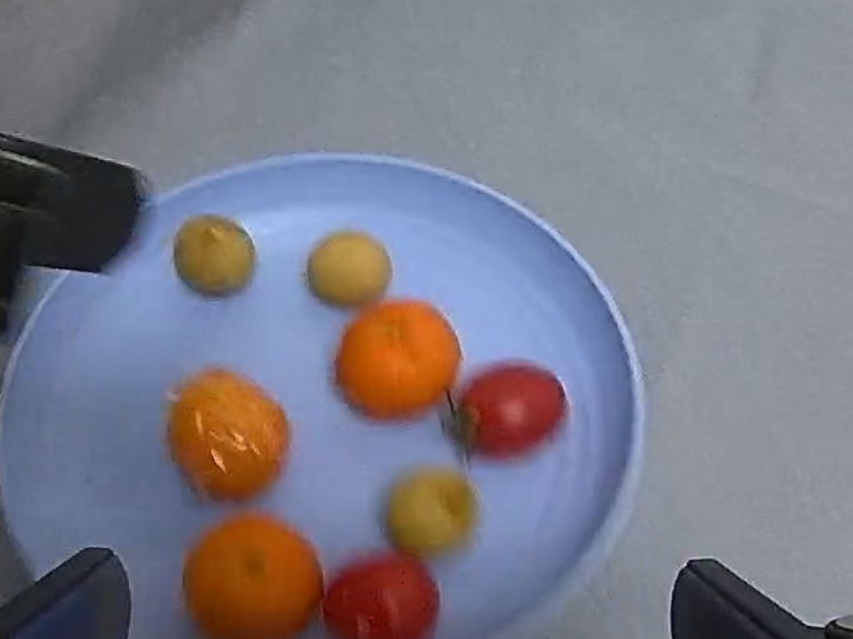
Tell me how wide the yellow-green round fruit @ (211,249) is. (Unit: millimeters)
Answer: Best guess: 28 mm.
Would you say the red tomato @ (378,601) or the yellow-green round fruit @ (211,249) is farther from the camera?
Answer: My answer is the yellow-green round fruit.
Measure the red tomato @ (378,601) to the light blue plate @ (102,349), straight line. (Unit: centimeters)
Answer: Around 13.4 cm.
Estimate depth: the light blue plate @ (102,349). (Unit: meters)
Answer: The camera is 0.318 m from the light blue plate @ (102,349).
